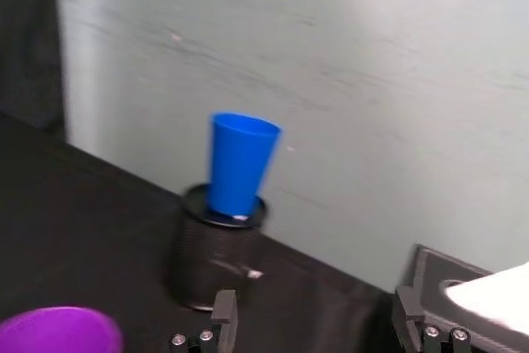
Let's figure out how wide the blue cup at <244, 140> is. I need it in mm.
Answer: Around 48 mm.
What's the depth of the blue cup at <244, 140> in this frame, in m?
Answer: Around 0.319 m.
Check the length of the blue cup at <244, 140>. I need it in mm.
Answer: Around 95 mm.
